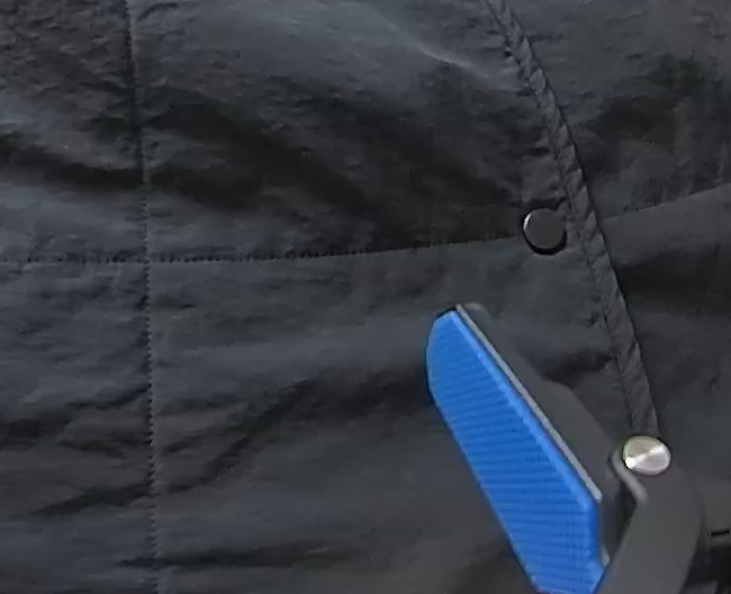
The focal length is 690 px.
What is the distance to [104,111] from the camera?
0.684 ft

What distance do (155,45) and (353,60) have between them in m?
0.072

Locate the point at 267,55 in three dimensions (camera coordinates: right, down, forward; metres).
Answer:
(-0.033, -0.085, 0.233)

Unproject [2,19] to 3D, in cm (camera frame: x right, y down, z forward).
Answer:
(-12.6, -9.7, 20.6)

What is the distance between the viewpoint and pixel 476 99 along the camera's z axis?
0.812 feet

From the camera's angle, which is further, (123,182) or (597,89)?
(597,89)

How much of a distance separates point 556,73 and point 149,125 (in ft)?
0.522

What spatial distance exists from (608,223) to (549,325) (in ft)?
0.161

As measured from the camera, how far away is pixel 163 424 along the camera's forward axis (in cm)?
18.0

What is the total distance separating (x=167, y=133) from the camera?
8.43 inches

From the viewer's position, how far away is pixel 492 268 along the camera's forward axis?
227mm

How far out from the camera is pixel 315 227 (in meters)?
0.217

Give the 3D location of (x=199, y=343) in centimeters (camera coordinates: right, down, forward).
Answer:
(-4.6, 1.4, 19.3)

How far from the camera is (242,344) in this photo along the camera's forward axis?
196mm

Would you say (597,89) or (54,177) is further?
(597,89)

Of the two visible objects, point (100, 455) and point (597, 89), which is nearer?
point (100, 455)

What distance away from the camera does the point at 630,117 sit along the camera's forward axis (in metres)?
0.262

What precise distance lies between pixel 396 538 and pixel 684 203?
0.167 meters

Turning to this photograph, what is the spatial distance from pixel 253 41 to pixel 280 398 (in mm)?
127

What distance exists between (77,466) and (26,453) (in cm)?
1.4

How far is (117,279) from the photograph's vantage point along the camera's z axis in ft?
0.631
